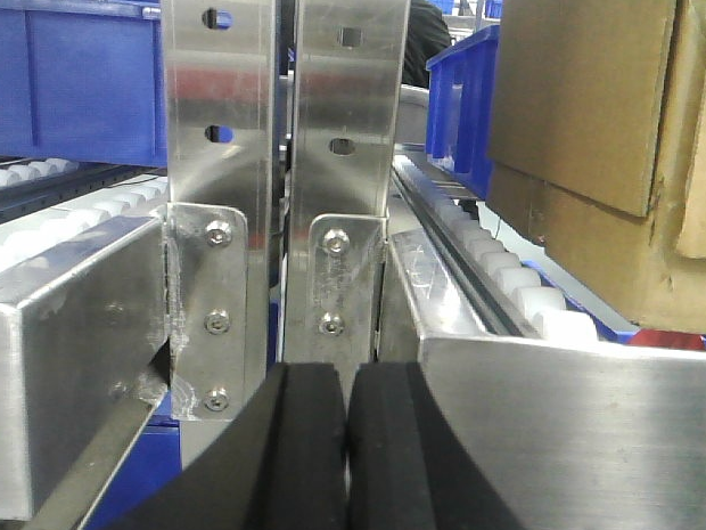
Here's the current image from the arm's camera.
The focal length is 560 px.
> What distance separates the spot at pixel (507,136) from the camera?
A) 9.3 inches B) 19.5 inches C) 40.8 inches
B)
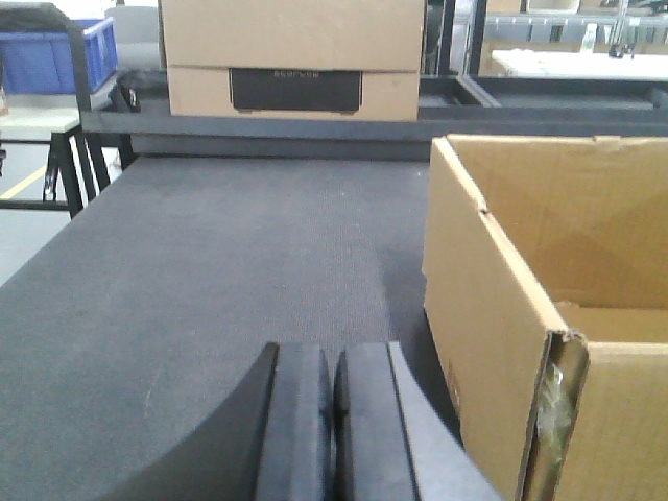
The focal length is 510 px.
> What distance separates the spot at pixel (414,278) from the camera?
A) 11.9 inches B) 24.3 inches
B)
